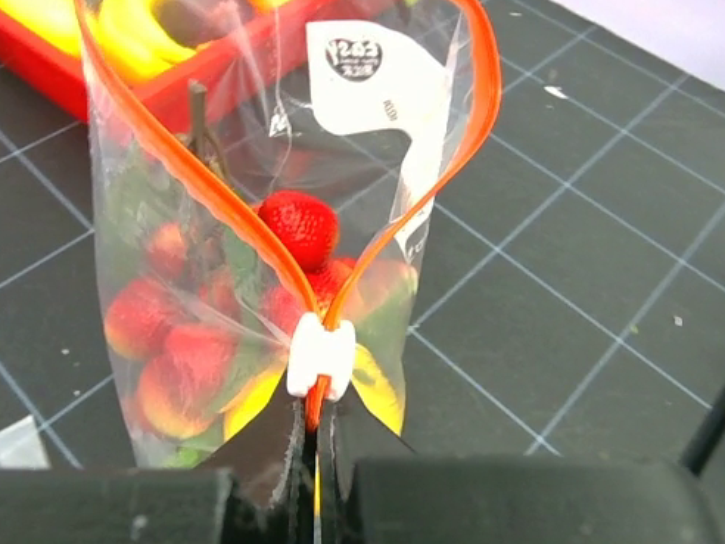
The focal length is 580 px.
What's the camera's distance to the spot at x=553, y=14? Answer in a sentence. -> Measured from the camera, the spot at x=553, y=14 is 66.8 centimetres away.
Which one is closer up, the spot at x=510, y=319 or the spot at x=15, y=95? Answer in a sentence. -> In the comparison between the spot at x=510, y=319 and the spot at x=15, y=95, the closer to the camera is the spot at x=510, y=319.
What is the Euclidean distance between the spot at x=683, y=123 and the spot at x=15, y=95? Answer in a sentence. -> Going straight from the spot at x=683, y=123 to the spot at x=15, y=95 covers 61.2 centimetres.
